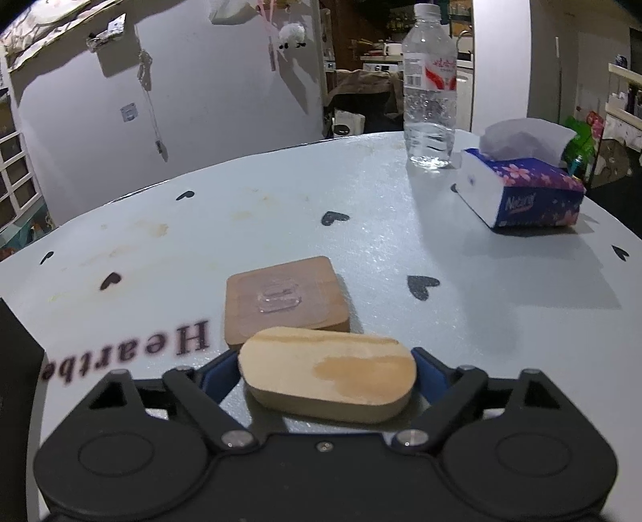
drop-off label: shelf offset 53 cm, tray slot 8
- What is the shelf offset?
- The shelf offset is 53 cm.
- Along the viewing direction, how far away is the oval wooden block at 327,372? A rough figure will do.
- 13 cm.
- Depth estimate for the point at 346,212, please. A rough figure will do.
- 28 cm.
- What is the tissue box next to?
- A clear plastic bottle
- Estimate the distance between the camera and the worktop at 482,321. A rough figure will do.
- 17 cm.
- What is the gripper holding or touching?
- It appears to have a pale oval wooden block between its blue-padded fingers.
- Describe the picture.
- A black gripper reaches over a white table with heart patterns, where there are two wooden pieces, a clear bottle with a red and white label and a purple and blue tissue box.
